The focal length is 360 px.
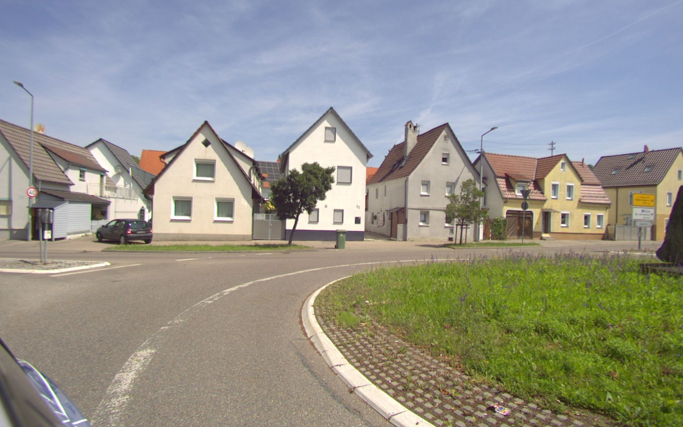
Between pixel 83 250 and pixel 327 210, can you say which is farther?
pixel 327 210

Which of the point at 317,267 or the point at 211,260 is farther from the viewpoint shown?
the point at 211,260

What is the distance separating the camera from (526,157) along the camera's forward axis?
114 ft

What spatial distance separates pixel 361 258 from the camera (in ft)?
52.1

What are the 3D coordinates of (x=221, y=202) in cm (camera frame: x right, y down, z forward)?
(-800, -69, 2382)

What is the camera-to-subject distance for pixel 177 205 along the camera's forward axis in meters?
23.3

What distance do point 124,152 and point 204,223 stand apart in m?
21.5

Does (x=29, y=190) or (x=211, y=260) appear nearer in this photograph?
(x=211, y=260)

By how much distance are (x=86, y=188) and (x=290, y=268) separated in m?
23.5

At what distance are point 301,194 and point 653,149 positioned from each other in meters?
40.6

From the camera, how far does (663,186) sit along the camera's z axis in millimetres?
35598

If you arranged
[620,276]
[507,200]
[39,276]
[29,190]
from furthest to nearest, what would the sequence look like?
[507,200], [29,190], [39,276], [620,276]

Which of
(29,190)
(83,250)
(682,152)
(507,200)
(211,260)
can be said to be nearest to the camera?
(211,260)

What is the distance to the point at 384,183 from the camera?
101 ft

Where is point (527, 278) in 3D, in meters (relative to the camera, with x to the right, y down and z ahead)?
(3.31, 1.12, 6.47)

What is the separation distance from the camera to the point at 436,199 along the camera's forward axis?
27.2 meters

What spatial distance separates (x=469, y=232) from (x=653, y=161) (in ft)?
85.5

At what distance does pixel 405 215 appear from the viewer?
26.9m

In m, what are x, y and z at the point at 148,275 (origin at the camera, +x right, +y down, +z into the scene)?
(-5.42, 1.70, 10.04)

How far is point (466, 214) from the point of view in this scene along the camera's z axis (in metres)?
21.6

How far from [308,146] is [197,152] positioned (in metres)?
7.27

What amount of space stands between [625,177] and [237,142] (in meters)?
40.0

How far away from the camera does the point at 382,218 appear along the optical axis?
28757 millimetres
